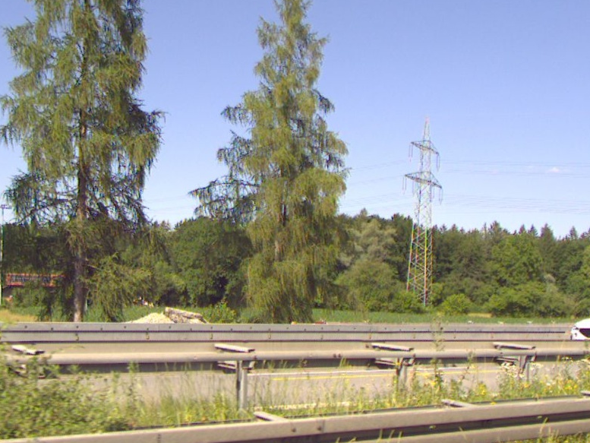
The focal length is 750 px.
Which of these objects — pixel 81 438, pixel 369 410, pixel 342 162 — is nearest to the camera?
pixel 81 438

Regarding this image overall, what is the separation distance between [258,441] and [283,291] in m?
23.1

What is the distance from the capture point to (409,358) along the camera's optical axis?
8.54m

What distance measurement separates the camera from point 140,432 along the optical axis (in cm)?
410

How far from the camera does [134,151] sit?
21043 mm

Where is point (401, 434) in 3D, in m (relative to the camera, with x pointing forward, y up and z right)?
(5.57, -1.49, 0.76)

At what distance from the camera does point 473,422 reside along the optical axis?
6098mm

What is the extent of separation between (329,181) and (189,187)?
18.6 feet

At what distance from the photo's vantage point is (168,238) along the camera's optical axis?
22762 millimetres

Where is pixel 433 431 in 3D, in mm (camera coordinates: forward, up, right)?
(5772, -1514, 1014)

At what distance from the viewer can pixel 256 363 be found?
7.20 meters

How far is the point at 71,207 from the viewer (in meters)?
22.2

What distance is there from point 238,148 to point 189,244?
14.6ft

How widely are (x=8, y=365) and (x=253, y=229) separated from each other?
21.6 metres

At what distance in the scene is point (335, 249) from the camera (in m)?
27.8

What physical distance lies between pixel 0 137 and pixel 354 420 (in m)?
19.7

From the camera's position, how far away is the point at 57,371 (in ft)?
15.7

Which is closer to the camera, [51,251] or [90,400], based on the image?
[90,400]

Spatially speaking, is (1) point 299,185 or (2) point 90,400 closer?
(2) point 90,400

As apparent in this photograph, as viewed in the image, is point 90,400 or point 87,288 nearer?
point 90,400

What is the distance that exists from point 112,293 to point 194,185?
26.6 feet

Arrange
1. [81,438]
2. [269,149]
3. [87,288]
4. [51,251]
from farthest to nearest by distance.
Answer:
[269,149] > [87,288] > [51,251] > [81,438]

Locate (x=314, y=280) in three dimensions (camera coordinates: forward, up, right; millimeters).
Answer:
(28611, -2114, 670)
